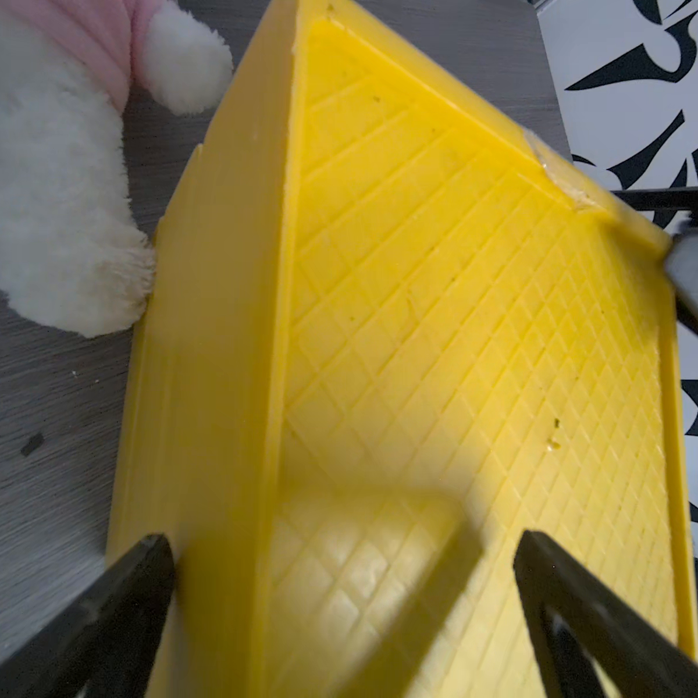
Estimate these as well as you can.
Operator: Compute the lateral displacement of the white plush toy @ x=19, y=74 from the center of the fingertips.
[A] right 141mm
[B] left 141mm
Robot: B
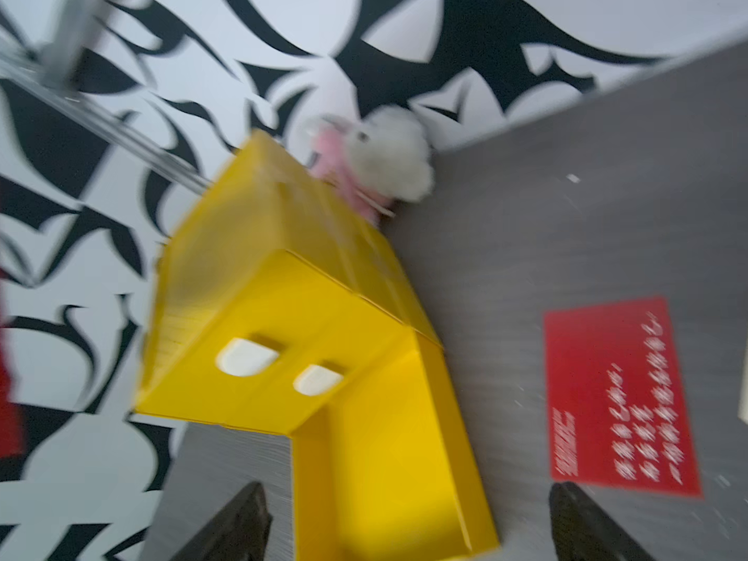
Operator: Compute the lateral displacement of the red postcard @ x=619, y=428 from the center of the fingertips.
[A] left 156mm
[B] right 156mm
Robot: B
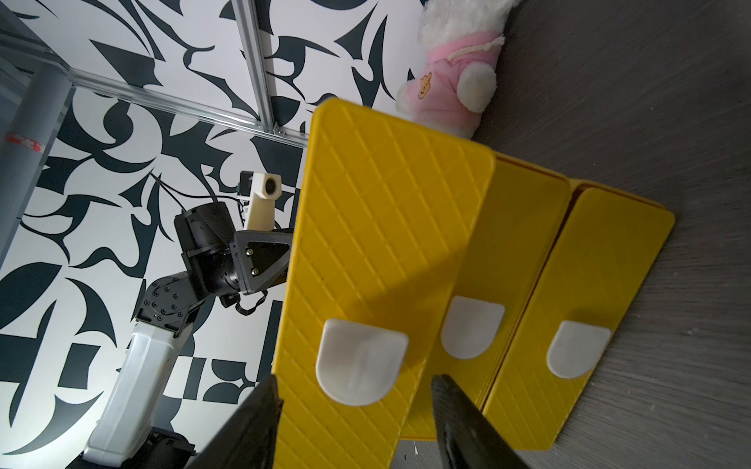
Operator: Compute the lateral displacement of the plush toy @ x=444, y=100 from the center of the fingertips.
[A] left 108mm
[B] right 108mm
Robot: B
